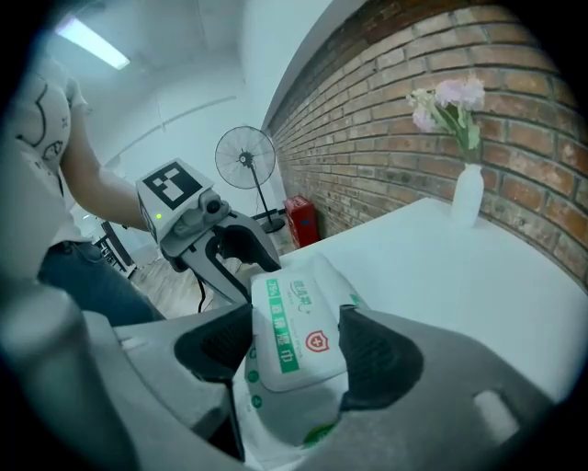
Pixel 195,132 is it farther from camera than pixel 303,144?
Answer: yes
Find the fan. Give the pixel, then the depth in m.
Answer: 244,161, 1.611 metres
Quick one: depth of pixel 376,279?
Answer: About 0.166 metres.
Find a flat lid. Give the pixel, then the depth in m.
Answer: 291,322, 0.096 metres
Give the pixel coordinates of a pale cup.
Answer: There isn't a pale cup in this view.
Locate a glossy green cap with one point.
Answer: I'd need a view that shows the glossy green cap, and this one doesn't.
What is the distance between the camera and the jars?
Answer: I can't tell, because I don't see any jars.
